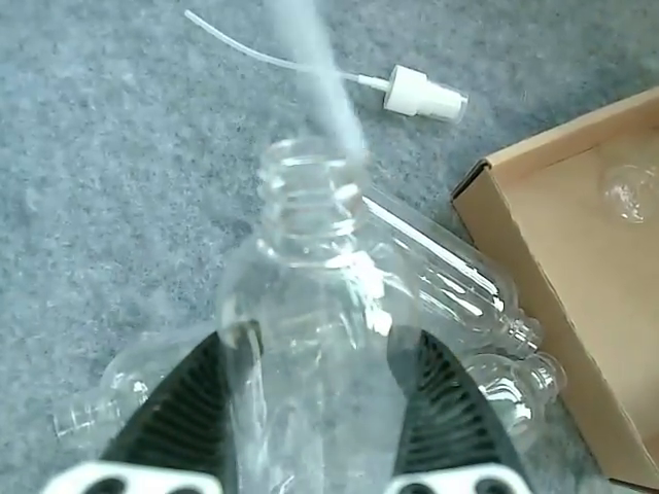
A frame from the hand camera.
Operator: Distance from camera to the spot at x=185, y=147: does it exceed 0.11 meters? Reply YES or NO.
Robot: YES.
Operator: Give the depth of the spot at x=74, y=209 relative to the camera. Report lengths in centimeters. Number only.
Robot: 21.3
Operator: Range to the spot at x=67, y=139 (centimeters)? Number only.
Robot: 22.3
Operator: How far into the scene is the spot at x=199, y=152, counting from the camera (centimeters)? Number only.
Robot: 23.0
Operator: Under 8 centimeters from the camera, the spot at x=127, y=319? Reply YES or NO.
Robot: NO.
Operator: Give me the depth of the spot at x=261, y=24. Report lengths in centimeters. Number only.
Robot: 25.9
